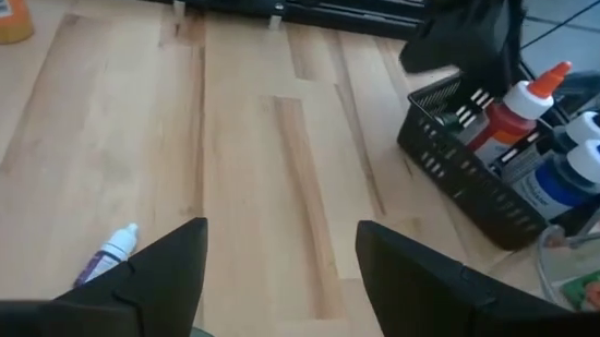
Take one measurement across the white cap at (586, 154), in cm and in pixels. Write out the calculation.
Physical size ≈ 2.4 cm
Endpoints: (586, 141), (586, 178)
Size in pixels = 178 - 141 = 37 px
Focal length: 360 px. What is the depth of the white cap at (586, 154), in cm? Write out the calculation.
Distance from the camera = focal length × physical size / size in pixels = 360 × 2.4 / 37 = 23.4 cm
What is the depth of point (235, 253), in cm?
23.8
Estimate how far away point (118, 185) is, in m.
0.25
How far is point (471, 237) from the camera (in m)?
0.29
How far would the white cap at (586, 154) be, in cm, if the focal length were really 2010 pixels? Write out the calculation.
Distance from the camera = focal length × physical size / size in pixels = 2010 × 2.4 / 37 = 130.4 cm
